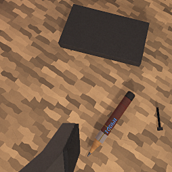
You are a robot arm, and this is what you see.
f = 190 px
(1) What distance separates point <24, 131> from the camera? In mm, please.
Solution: Estimated at 329 mm.
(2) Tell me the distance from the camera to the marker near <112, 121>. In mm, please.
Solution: The camera is 301 mm from the marker near <112, 121>.
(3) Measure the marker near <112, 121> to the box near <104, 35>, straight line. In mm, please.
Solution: I get 147 mm.
